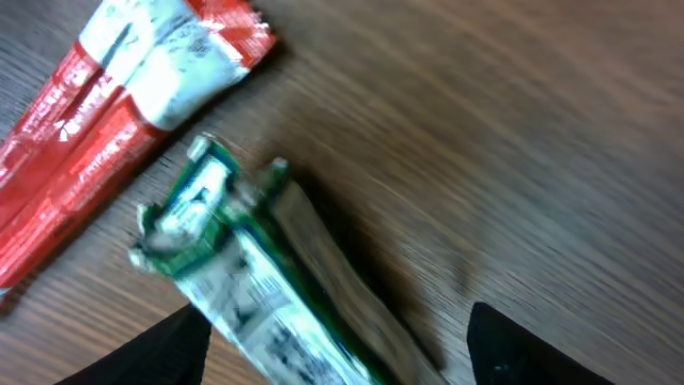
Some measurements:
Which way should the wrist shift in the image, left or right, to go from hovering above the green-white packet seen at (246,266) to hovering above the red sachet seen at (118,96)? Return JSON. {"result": "left"}
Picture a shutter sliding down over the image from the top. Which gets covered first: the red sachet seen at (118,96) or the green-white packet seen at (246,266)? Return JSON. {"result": "the red sachet"}
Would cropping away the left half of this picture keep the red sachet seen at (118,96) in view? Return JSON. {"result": "no"}
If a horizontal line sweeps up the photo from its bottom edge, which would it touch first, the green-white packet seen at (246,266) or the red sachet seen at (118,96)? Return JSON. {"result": "the green-white packet"}
